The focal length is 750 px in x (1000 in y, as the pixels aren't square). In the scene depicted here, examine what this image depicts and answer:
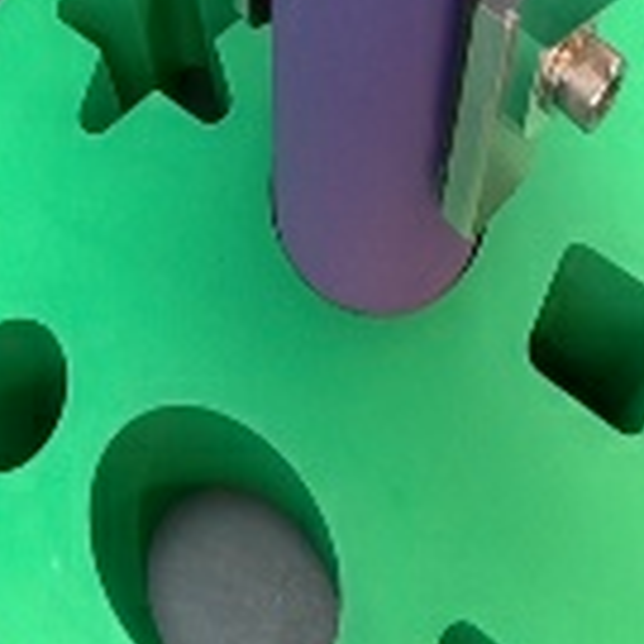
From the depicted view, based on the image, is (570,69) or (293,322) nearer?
(570,69)

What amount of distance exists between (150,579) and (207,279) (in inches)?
2.54

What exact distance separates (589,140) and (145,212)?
0.355 ft

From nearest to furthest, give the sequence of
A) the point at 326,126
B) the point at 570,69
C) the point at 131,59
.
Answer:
the point at 570,69 → the point at 326,126 → the point at 131,59

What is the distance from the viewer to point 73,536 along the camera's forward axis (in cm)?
15.5

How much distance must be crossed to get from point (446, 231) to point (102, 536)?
0.09 metres

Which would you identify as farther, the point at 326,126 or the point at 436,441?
the point at 436,441

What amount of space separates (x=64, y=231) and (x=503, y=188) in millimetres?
103

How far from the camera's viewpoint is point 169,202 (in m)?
0.18

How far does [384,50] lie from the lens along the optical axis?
0.392 ft

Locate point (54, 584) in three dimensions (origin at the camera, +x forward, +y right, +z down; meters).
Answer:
(0.152, -0.053, 0.039)

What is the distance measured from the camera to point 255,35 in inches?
7.57

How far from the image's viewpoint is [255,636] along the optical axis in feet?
0.63

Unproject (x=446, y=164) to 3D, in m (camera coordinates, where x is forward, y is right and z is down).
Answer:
(0.139, 0.023, -0.022)

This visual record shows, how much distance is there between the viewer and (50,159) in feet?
0.60

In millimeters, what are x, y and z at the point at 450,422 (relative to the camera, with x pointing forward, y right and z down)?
(159, 27, 16)

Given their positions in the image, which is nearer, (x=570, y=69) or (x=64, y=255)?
(x=570, y=69)

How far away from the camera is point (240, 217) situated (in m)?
0.18

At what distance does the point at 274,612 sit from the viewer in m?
0.19

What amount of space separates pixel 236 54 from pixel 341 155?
0.07m

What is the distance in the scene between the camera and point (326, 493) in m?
0.15

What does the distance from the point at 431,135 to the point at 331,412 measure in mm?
51

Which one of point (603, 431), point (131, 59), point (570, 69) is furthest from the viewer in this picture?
point (131, 59)
